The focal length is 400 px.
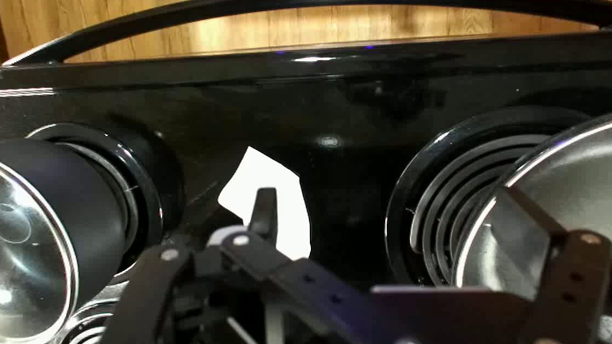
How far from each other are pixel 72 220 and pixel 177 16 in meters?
0.24

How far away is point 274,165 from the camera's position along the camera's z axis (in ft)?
1.28

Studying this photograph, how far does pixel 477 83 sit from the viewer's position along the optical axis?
33.5cm

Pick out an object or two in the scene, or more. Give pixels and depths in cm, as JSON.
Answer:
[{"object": "stove", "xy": [354, 196], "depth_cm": 38.4}, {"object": "white scrap", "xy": [287, 201], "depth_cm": 39.6}]

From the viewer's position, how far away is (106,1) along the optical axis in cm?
137.7

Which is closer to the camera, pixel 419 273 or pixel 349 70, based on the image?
pixel 349 70

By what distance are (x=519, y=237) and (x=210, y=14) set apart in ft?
1.29

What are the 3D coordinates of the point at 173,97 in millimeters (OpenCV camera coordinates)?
(-128, -73, 390)

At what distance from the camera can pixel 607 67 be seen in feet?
1.03

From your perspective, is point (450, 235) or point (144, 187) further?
point (144, 187)

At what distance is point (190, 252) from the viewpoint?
0.11 metres

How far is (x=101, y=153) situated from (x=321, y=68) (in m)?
0.24

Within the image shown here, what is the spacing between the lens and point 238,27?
129.5 centimetres

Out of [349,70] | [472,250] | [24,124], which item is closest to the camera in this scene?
[472,250]

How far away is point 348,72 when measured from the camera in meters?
0.35

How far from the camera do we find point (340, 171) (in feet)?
1.25

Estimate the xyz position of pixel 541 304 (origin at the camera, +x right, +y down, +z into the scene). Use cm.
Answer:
(4.9, 2.7, 8.2)

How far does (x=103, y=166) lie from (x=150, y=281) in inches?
14.04
